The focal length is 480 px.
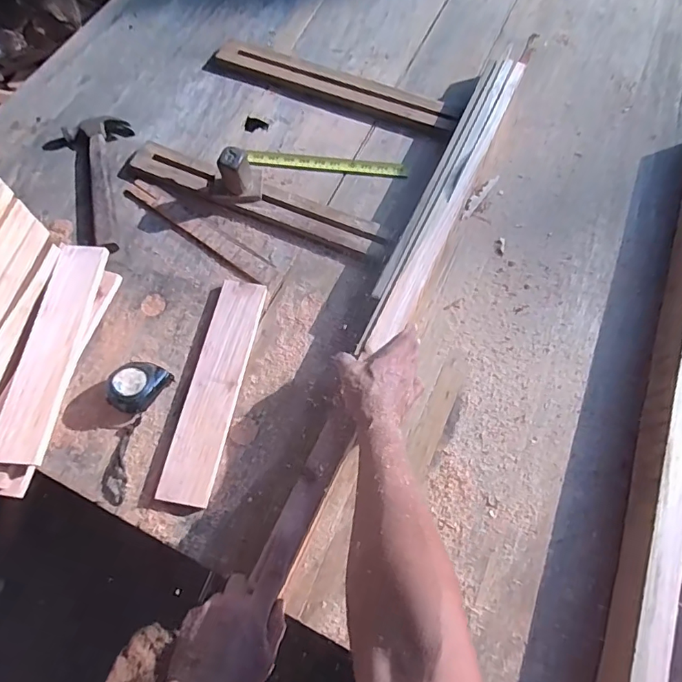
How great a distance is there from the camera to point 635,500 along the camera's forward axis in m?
0.544

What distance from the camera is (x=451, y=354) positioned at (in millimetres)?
644

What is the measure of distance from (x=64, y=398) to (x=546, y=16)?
108.5 cm

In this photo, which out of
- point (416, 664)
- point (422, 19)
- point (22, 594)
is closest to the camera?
point (416, 664)

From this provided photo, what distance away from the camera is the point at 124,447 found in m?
0.597

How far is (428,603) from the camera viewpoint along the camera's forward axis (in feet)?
1.073

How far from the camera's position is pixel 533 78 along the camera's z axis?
86.5 centimetres

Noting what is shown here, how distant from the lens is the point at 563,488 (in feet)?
1.880

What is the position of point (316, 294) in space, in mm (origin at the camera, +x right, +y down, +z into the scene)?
(-34, -66, 685)

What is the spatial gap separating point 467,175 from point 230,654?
0.652 m

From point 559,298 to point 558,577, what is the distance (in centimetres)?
35.9

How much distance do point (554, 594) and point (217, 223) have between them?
658mm

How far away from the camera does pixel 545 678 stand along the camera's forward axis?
49.8cm

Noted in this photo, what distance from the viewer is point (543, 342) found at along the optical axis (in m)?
0.649

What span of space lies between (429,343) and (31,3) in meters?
2.506

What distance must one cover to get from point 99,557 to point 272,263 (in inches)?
40.04

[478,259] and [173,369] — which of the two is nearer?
[173,369]

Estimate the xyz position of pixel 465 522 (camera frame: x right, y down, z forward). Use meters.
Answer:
(0.144, 0.211, 0.557)

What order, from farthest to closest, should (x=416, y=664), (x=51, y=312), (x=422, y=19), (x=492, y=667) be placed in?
(x=422, y=19) > (x=51, y=312) > (x=492, y=667) > (x=416, y=664)

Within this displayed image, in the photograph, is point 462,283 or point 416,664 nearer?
point 416,664

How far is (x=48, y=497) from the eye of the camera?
47.15 inches

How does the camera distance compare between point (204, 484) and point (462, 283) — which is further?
point (462, 283)

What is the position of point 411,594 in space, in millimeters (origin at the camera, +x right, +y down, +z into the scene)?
(49, 177, 336)
